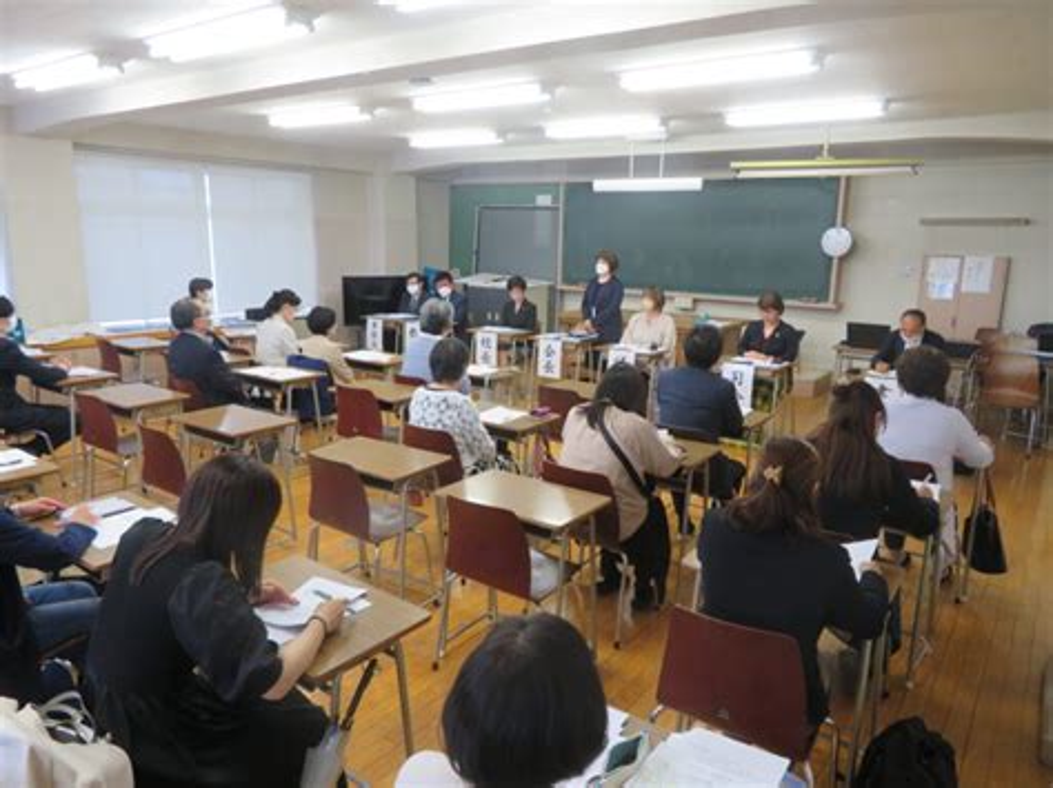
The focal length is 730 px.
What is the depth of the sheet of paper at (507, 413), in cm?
411.7
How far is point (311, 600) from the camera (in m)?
1.89
